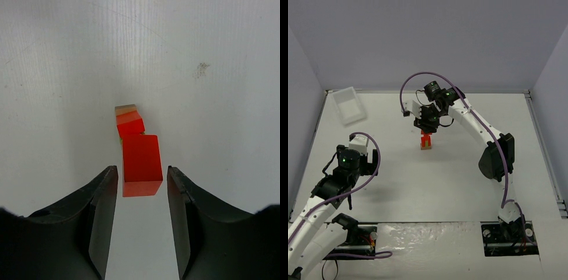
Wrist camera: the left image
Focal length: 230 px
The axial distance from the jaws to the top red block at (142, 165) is 1.0 cm.
